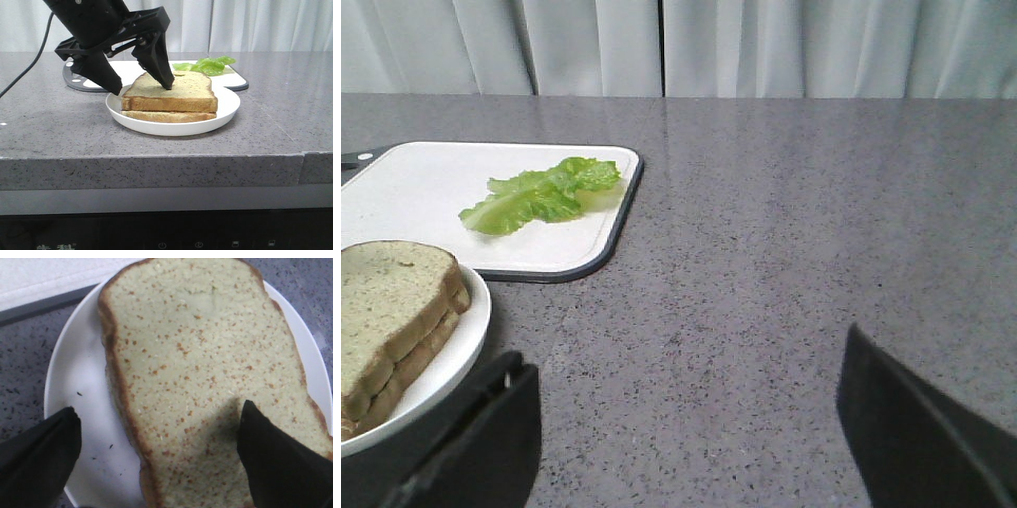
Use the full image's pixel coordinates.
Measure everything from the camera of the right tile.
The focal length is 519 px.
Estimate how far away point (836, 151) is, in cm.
59.7
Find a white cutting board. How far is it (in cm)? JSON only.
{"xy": [426, 190], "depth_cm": 53.7}
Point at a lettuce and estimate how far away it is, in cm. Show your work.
Position in the image: (542, 195)
Edge pixels: (460, 217), (620, 175)
Span in the image = sqrt((620 - 460)**2 + (217 - 175)**2) = 165 px
Physical span ~ 14.9 cm
Depth = focal length * physical span / span in the image = 519 * 14.9 / 165 = 46.9 cm
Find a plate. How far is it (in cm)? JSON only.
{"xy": [463, 344], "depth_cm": 35.7}
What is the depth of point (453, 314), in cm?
36.6
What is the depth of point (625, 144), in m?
0.633
